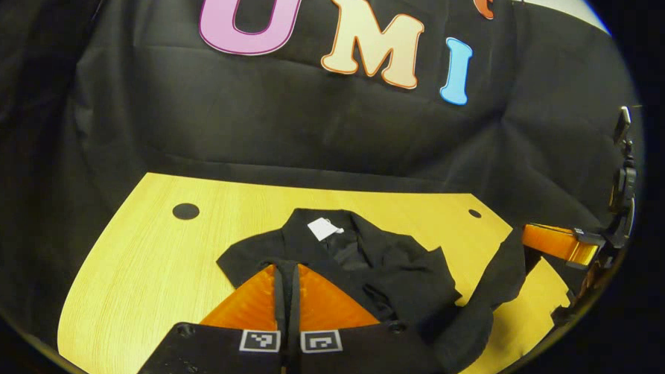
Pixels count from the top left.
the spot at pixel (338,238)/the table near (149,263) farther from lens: spot at pixel (338,238)
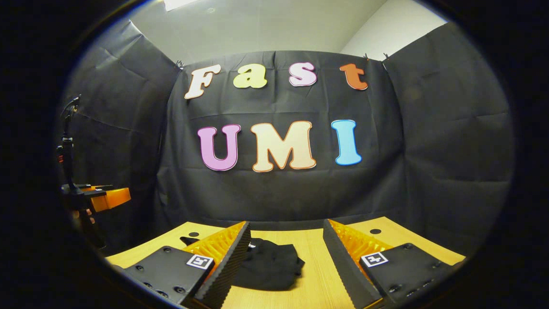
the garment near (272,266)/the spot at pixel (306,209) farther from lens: spot at pixel (306,209)
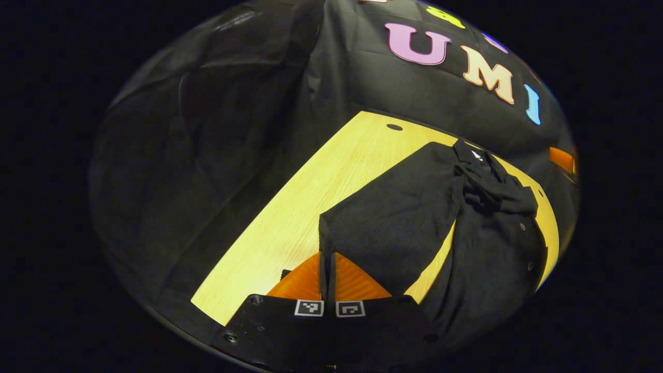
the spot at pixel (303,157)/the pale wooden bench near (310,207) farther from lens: spot at pixel (303,157)
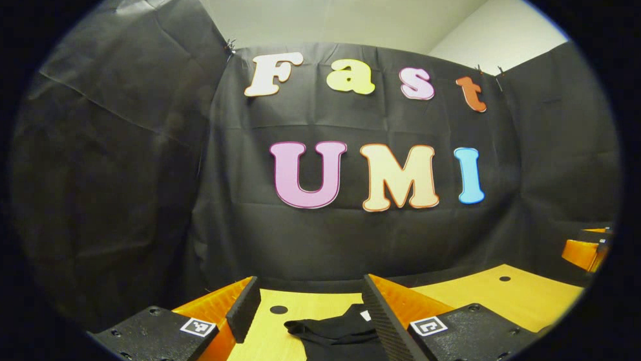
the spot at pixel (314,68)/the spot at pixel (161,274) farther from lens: spot at pixel (314,68)
